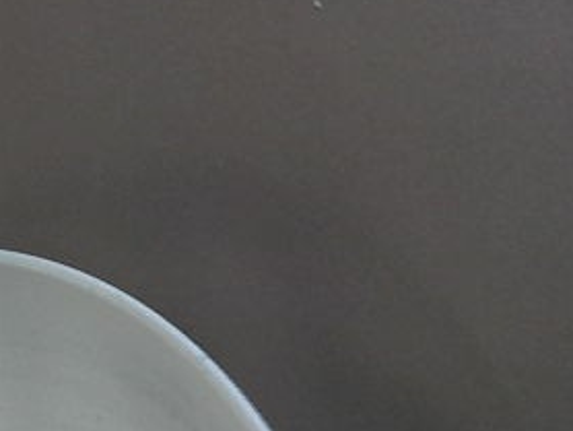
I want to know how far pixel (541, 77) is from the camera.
approx. 20.9 centimeters
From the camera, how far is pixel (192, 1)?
approx. 24.2 centimeters
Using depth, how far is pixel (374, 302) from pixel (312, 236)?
approx. 2.1 centimeters
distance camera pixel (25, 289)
approx. 20.8 centimeters
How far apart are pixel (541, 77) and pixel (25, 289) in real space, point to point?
approx. 12.2 centimeters
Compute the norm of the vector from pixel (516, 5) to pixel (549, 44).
approx. 1.2 centimeters
